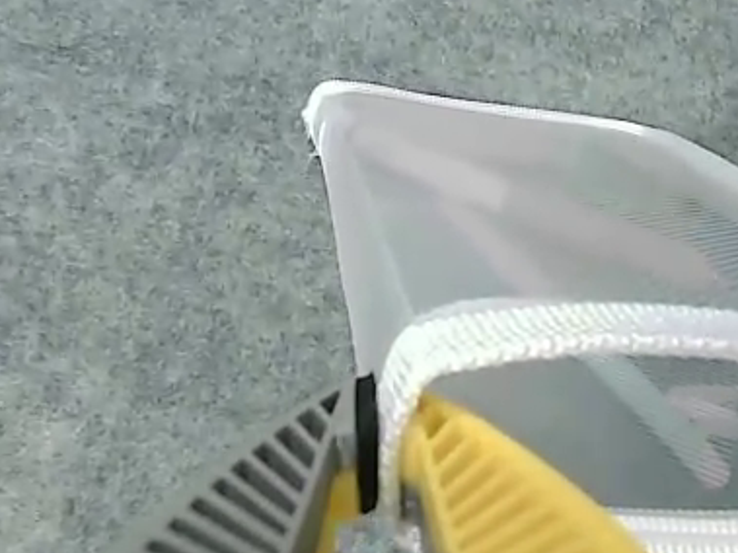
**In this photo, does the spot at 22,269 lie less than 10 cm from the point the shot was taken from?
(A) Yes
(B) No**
B

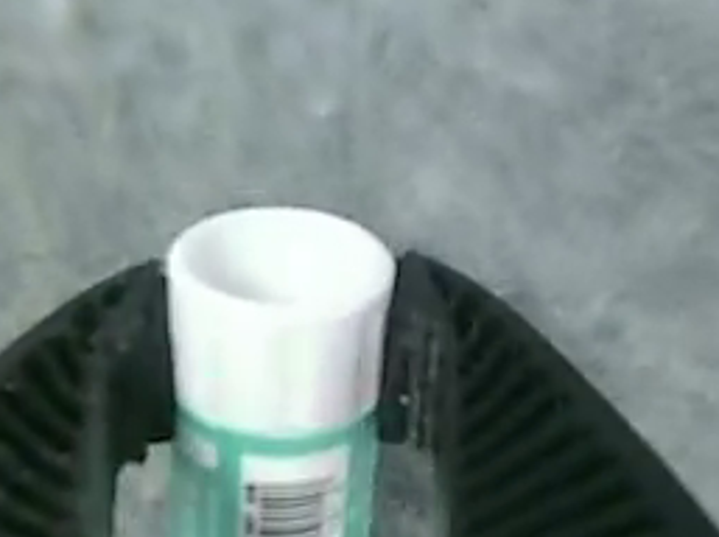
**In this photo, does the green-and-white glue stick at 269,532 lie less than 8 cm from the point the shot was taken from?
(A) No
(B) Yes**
A

